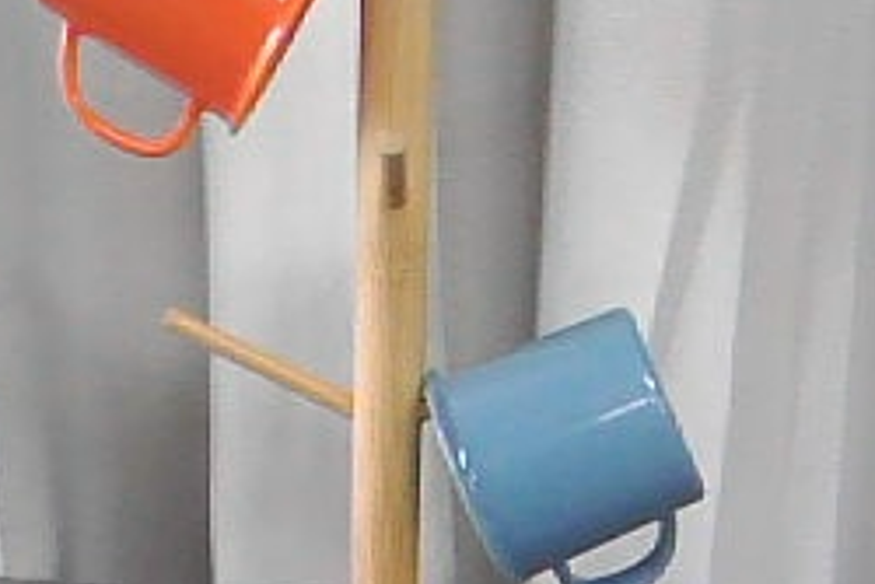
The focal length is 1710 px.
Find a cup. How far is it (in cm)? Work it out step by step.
Pixel: (565, 442)
Endpoints: (469, 509), (677, 426)
Size in pixels = √((677 − 469)² + (509 − 426)²) = 224 px
Real size ≈ 6.6 cm
Depth = focal length × real size / size in pixels = 1710 × 6.6 / 224 = 50.4 cm
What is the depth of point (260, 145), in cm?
67.3
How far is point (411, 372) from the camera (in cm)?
51.4
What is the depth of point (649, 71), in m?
0.617
